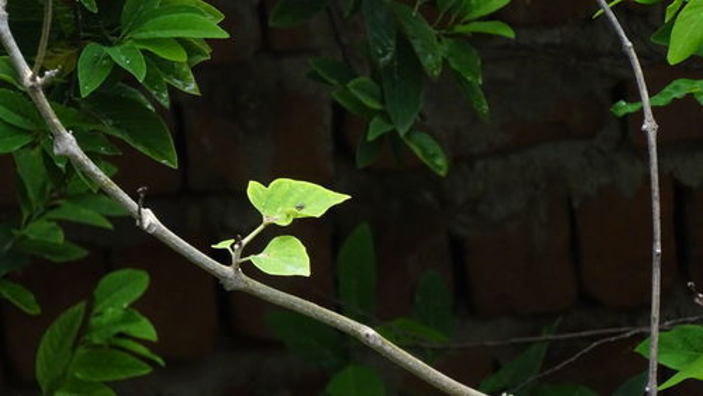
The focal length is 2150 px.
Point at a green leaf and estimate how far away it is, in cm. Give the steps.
Position in the image: (291, 200)
Edge pixels: (249, 198), (350, 197)
Span in the image = sqrt((350 - 249)**2 + (198 - 197)**2) = 101 px
Physical span ~ 5.5 cm
Depth = focal length * physical span / span in the image = 2150 * 5.5 / 101 = 117.1 cm
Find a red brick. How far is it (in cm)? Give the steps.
Position in the image: (623, 245)
Edge pixels: (615, 306), (643, 179)
Span in the image = sqrt((643 - 615)**2 + (306 - 179)**2) = 130 px
Physical span ~ 10.0 cm
Depth = focal length * physical span / span in the image = 2150 * 10.0 / 130 = 165.4 cm
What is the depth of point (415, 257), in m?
1.653
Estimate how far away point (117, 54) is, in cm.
124.5
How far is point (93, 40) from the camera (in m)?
1.292
